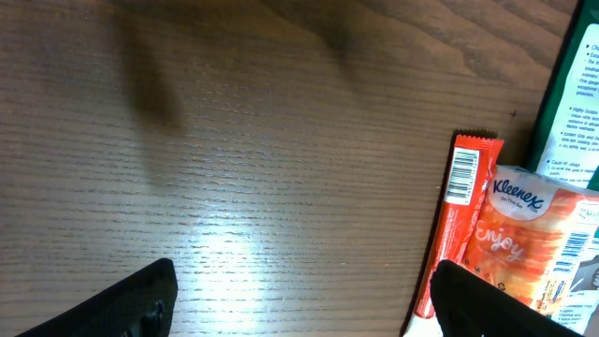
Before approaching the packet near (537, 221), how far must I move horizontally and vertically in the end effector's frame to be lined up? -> 12.3 centimetres to the right; 2.1 centimetres down
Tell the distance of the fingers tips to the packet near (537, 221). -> approximately 13.8 centimetres
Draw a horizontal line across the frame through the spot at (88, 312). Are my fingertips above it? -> yes
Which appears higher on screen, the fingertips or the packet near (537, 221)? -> the packet near (537, 221)
